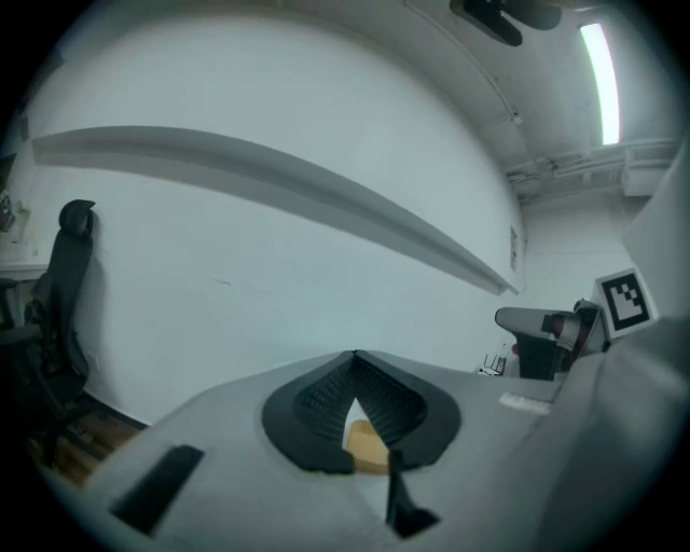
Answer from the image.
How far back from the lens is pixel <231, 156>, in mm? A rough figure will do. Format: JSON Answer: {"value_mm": 506}
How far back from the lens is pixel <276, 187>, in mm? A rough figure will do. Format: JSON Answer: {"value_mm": 619}
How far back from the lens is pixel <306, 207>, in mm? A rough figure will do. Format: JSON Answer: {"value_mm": 679}
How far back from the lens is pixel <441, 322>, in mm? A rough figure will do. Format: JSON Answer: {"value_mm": 1106}
